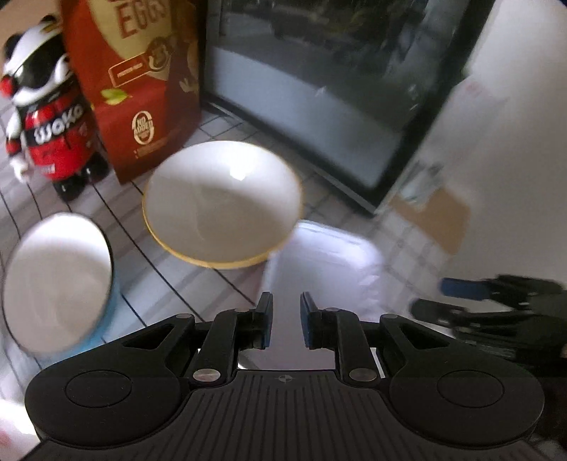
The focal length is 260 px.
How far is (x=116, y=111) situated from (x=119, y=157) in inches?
2.49

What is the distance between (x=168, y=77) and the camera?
262mm

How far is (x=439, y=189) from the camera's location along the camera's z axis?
1.275 feet

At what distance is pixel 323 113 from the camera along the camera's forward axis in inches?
11.26

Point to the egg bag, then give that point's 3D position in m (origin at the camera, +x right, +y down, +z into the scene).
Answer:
(135, 89), at (-0.164, -0.158, 0.225)

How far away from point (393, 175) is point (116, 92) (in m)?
0.32

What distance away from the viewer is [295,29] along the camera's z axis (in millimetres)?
244

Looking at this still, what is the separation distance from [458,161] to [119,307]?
1.683ft

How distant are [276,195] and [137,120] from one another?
0.19 metres

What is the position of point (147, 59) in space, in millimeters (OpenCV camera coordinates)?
(-154, -196, 220)

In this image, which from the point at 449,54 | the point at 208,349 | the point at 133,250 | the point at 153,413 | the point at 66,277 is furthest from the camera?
the point at 133,250

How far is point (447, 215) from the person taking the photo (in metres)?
0.36

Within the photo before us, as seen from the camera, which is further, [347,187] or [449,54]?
[347,187]

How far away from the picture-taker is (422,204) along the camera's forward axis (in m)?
0.36

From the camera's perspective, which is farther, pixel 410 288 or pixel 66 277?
pixel 410 288

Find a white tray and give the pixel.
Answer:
[319, 255]

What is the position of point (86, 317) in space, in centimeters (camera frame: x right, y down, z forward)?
(-18.4, 7.9, 18.6)

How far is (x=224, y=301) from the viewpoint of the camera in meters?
0.24

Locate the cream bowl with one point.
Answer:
[222, 202]

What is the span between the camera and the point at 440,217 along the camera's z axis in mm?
351
